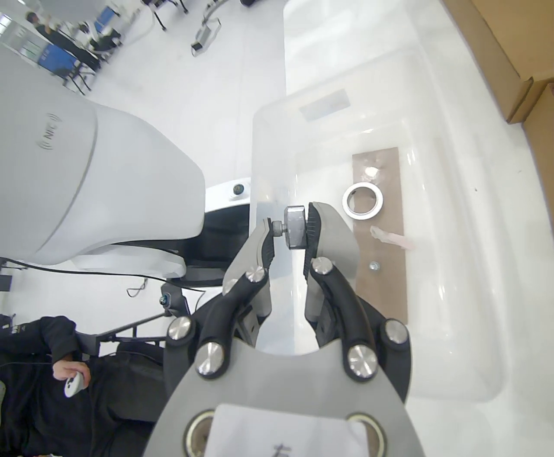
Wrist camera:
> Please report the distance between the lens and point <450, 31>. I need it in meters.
0.276 meters or so.
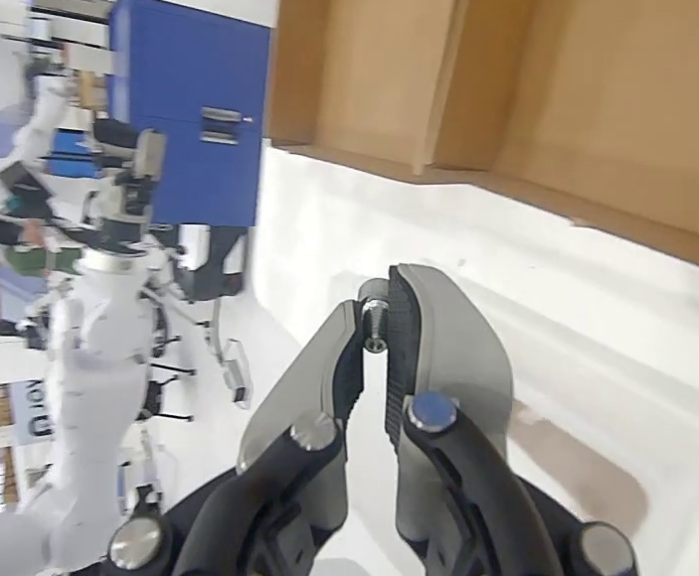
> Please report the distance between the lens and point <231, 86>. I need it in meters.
1.477 meters or so.
